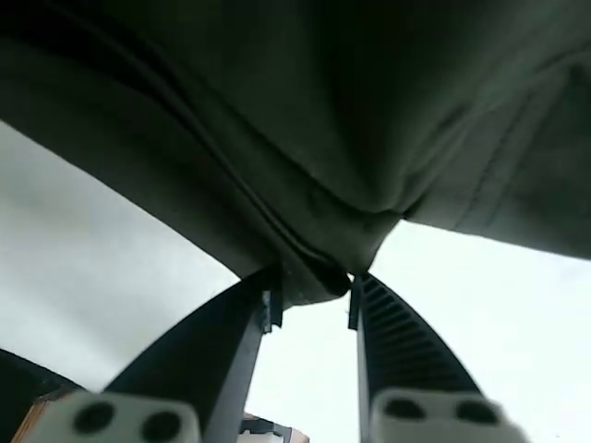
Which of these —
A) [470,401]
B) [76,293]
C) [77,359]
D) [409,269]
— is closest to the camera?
[470,401]

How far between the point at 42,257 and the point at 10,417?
12.8 cm

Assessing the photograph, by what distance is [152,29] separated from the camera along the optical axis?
0.285 feet

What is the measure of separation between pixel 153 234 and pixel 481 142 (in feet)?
0.33

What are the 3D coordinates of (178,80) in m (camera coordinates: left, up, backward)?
(0.029, 0.032, -0.096)

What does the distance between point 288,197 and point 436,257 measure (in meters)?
0.05

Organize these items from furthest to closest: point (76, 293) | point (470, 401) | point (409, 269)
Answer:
point (76, 293) > point (409, 269) > point (470, 401)

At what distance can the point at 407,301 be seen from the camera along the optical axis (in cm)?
14.0

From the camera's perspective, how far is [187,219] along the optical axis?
12.5cm

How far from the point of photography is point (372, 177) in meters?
0.10

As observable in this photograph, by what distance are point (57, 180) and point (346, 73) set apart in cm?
9.1

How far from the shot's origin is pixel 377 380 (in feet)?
0.28

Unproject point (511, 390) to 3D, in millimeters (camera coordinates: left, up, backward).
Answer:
(-84, -69, -170)

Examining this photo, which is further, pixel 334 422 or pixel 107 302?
pixel 334 422

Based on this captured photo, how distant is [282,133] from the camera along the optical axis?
10.0cm

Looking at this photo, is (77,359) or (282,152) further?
(77,359)

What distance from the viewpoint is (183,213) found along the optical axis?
4.88 inches

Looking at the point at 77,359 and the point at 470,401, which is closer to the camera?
the point at 470,401

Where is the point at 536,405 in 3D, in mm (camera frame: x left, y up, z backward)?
(-97, -77, -176)

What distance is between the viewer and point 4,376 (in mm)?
219

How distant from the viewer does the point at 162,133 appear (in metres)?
0.11

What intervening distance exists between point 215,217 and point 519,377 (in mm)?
132

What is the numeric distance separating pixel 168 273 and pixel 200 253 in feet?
0.06
